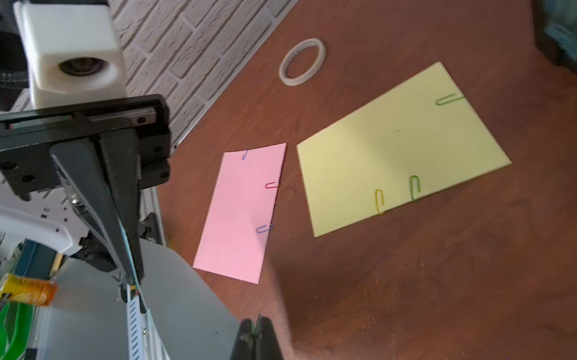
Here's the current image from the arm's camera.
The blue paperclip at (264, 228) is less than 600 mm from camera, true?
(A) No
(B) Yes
B
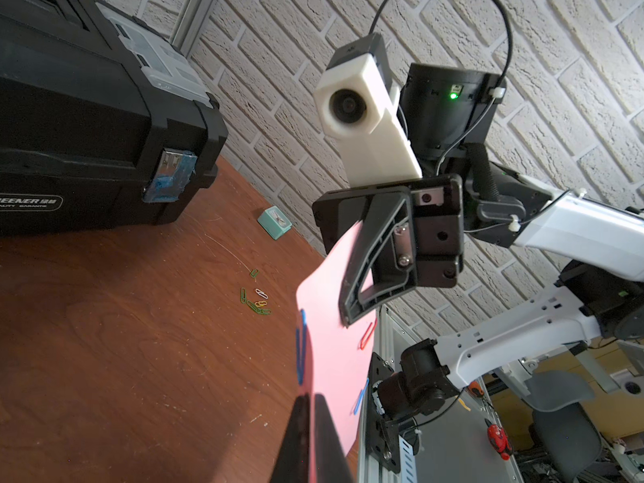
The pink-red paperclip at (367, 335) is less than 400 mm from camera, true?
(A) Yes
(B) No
A
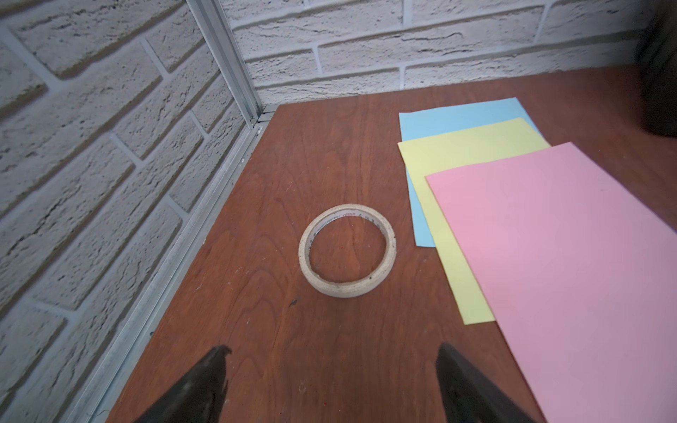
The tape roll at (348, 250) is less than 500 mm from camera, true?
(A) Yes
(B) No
A
